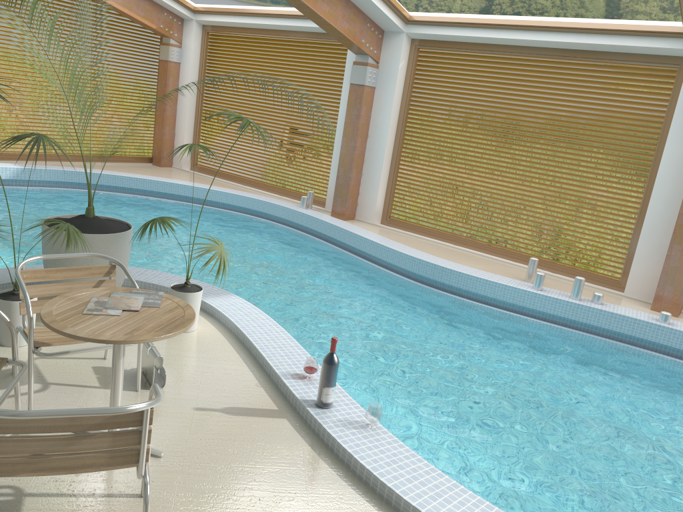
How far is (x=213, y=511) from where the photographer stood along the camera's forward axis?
104 inches

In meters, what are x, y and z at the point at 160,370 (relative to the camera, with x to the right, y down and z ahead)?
(-1.14, 0.72, 3.71)

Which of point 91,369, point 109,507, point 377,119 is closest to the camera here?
point 109,507

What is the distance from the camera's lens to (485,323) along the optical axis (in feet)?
21.6

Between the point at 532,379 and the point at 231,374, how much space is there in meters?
2.79

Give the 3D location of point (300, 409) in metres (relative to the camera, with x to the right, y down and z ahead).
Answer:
(-0.25, 0.92, 3.56)

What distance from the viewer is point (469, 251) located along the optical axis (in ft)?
29.1

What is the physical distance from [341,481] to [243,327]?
1838 mm

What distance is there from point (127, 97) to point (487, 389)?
15.2 m

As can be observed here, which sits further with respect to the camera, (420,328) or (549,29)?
(549,29)

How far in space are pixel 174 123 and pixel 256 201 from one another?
3707 millimetres

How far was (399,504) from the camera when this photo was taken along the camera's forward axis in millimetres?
2830

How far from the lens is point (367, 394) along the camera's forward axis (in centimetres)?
452

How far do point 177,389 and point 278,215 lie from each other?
6.51m

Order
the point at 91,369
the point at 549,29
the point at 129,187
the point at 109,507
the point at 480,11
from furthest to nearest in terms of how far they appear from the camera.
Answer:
the point at 480,11 → the point at 129,187 → the point at 549,29 → the point at 91,369 → the point at 109,507

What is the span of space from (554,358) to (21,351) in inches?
184

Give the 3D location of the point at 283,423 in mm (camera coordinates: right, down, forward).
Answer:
(-341, 976, 3454)

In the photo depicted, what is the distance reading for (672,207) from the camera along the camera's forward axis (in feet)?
23.6

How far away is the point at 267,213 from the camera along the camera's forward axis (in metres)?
10.3

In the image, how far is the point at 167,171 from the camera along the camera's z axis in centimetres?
1218

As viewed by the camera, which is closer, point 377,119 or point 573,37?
point 573,37

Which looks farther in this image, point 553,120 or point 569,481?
point 553,120

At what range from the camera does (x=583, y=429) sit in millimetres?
4485
